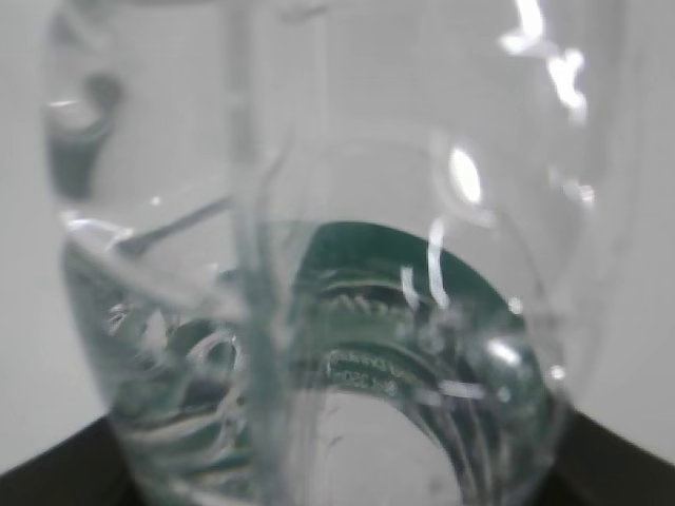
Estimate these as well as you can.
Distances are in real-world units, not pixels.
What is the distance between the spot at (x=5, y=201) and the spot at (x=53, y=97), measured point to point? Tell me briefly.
I'd say 81mm.
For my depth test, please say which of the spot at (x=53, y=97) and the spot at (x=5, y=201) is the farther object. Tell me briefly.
The spot at (x=53, y=97) is the farther one.
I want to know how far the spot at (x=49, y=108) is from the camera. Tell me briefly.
I'd say 329mm.
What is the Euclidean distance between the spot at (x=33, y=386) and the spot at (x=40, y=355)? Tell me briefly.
Straight line: 17mm.
